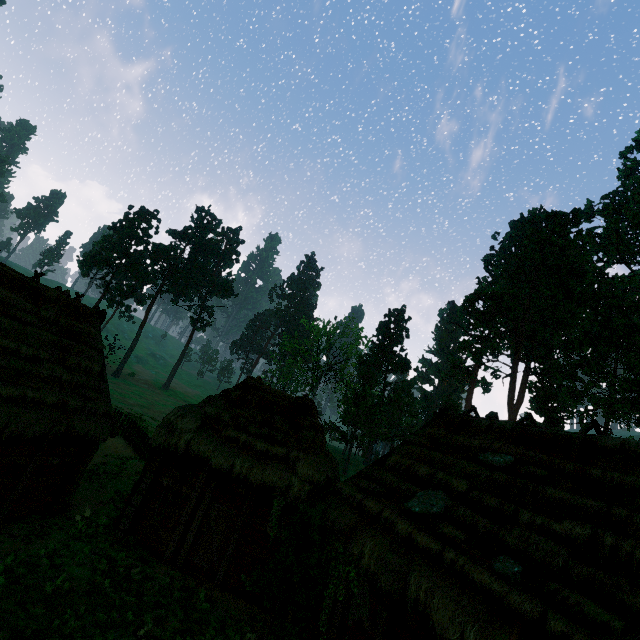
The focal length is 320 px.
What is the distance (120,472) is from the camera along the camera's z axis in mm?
15977

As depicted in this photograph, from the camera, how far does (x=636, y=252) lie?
127ft

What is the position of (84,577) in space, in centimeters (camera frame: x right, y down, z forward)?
(-636, 695, 864)

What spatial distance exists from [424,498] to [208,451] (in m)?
7.01

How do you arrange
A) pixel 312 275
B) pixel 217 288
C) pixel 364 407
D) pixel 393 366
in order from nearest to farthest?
pixel 364 407
pixel 393 366
pixel 217 288
pixel 312 275

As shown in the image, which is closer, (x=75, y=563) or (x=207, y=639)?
(x=207, y=639)

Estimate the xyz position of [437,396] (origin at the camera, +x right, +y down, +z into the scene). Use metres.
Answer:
(25.59, 16.66, 69.69)

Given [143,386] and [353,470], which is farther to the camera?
[143,386]

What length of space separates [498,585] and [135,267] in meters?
63.7

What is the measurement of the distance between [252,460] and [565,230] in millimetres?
41115

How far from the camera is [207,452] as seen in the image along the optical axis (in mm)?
10867

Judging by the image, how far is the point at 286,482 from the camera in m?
10.5

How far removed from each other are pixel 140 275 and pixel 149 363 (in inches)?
1137

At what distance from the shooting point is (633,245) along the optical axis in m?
39.8

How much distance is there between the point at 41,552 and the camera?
8.93m

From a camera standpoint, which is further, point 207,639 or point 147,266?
point 147,266

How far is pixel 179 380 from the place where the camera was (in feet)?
253

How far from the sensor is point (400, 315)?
1989 inches

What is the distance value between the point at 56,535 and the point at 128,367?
220ft

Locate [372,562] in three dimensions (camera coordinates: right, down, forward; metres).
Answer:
(1.19, 5.51, 7.28)

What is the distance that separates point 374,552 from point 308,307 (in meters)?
69.8

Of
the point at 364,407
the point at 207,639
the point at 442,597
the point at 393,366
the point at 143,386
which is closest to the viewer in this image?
the point at 442,597

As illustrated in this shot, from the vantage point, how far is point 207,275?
208 ft
